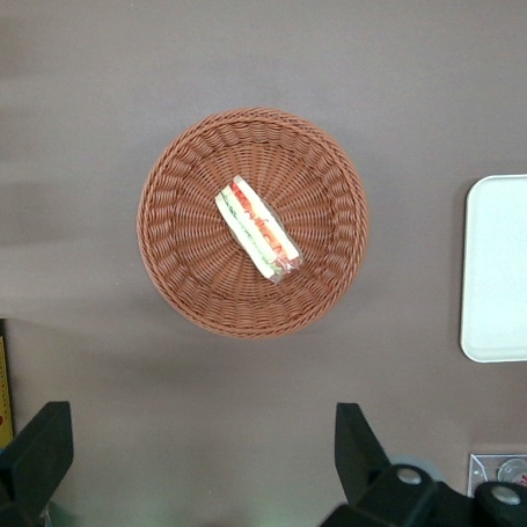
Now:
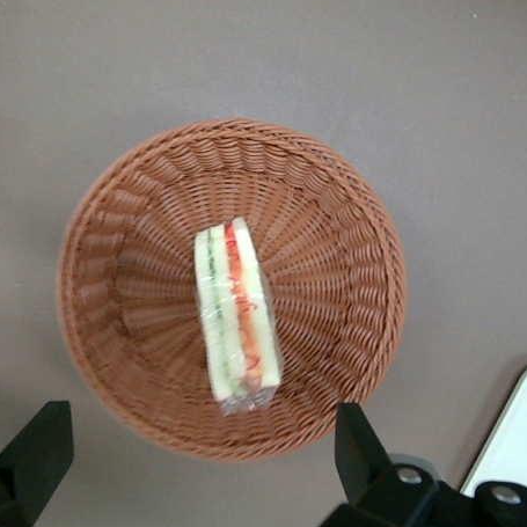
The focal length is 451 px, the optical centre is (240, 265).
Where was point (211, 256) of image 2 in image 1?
[229, 206]
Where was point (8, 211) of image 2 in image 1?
[94, 238]
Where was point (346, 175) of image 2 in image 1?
[288, 119]
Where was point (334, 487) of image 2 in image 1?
[377, 327]
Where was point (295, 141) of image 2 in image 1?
[249, 114]
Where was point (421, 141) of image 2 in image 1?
[329, 77]
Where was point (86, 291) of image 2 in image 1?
[164, 263]
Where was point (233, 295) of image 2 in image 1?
[252, 220]
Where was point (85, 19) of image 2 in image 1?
[90, 99]
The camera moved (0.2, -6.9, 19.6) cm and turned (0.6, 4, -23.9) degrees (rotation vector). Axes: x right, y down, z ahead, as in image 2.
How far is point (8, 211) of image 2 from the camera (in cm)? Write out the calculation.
Same point in image 1: (94, 238)
Lens distortion: small
Without the rotation = (94, 238) rotated by (-0.6, -4, 23.9) degrees = (83, 177)
Disparity in x = 83 − 8 = 75 px
Pixels from centre = 83 − 240 = -157 px
Depth = (focal length × move right − pixels from centre × move ahead) / disparity = (451 × 0.2 − (-157) × 19.6) / 75 = (90.2 − (-3077.2)) / 75 = 3167.4 / 75 = 42.2 cm
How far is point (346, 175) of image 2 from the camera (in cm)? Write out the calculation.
Same point in image 1: (288, 119)
Lens distortion: small
Without the rotation = (288, 119) rotated by (-0.6, -4, 23.9) degrees = (310, 151)
Disparity in x = 310 − 346 = -36 px
Pixels from centre = 310 − 240 = 70 px
Depth = (focal length × move right − pixels from centre × move ahead) / disparity = (451 × 0.2 − 70 × 19.6) / (-36) = (90.2 − 1372) / (-36) = -1281.8 / (-36) = 35.6 cm
